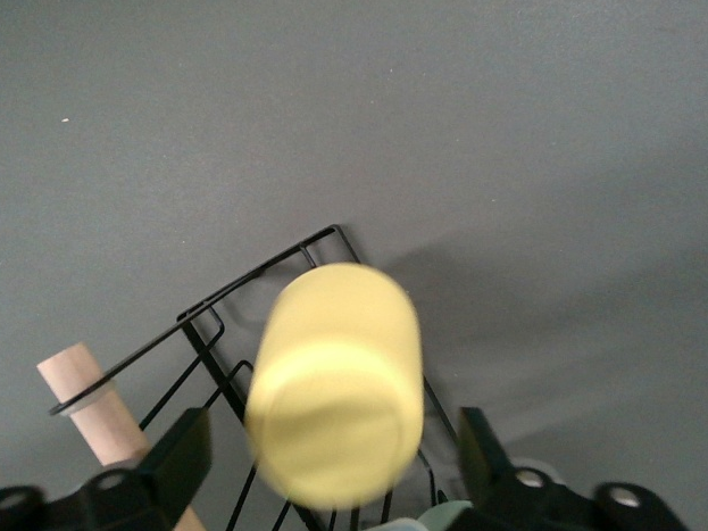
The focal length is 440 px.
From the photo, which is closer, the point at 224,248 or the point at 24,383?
the point at 224,248

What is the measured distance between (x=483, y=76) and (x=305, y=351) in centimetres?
21.0

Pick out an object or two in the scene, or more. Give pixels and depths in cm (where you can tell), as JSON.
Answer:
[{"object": "yellow cup", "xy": [333, 383], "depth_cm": 14.8}, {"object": "green cup", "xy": [442, 521]}]

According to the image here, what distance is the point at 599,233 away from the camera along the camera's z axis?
10.99 inches

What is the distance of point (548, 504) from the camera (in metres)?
0.097

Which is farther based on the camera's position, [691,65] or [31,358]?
[31,358]

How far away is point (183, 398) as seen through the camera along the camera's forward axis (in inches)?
12.88

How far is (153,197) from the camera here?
303 mm

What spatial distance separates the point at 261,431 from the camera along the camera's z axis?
0.507 feet

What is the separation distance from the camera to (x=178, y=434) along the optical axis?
0.431 ft

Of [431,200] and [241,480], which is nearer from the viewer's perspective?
[431,200]

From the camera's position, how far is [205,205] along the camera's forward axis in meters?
0.300

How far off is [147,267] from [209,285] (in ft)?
0.155

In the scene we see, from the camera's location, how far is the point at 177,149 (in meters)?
0.295

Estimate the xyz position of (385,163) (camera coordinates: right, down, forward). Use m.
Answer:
(0.020, -0.066, 0.284)

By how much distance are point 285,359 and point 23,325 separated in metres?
0.289

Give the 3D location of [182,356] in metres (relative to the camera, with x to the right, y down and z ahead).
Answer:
(-0.126, 0.067, 0.321)

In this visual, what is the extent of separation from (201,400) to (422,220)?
209 millimetres
